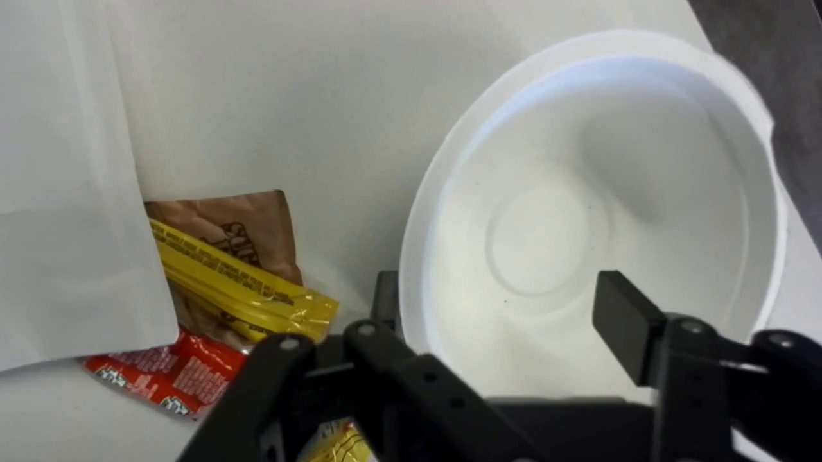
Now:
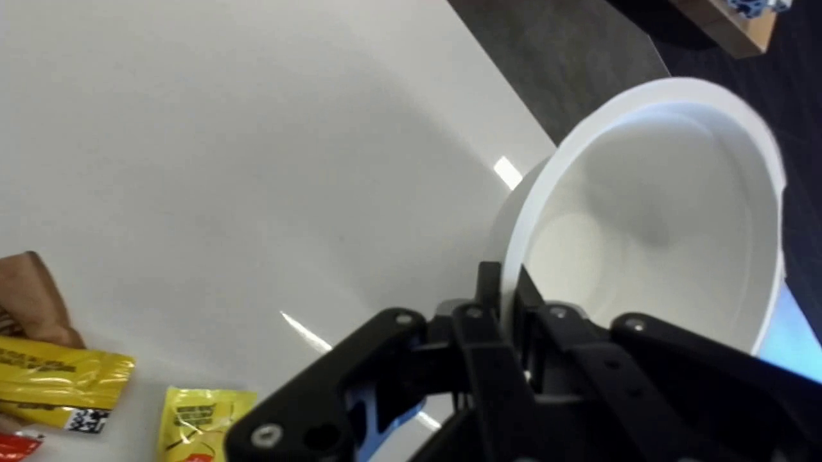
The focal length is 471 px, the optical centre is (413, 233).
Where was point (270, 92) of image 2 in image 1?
[491, 63]
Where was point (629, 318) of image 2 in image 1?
on the gripper
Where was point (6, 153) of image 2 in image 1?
[264, 98]
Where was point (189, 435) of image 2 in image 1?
hidden
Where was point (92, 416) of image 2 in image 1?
hidden
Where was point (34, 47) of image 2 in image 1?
out of view
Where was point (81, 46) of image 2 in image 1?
out of view
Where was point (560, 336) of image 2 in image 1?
on the gripper
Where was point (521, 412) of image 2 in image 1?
on the gripper
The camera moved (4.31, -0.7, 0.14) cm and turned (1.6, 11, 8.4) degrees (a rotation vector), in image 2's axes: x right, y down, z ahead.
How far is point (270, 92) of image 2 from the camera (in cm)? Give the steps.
Match in image 1: (491, 63)
Lens distortion: small
Without the rotation = (491, 63) rotated by (-1.6, -11, -8.4) degrees = (376, 76)
Shift in x = 376 - 270 = 106 px
Pixels from centre = 376 - 413 = -37 px
Depth = (focal length × move right - pixels from centre × move ahead) / shift = (471 × 4.31 - (-37) × 0.14) / 106 = (2030.01 - (-5.18)) / 106 = 2035.19 / 106 = 19.2 cm
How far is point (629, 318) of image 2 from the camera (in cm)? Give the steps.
Match in image 1: it moves with the camera, so can't triangulate
Depth by eye ≈ 12.5 cm
